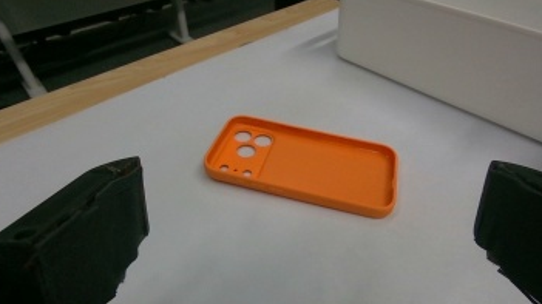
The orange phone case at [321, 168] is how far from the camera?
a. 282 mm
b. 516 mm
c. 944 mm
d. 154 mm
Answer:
a. 282 mm
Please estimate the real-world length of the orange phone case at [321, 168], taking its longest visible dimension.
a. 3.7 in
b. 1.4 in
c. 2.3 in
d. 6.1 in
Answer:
d. 6.1 in
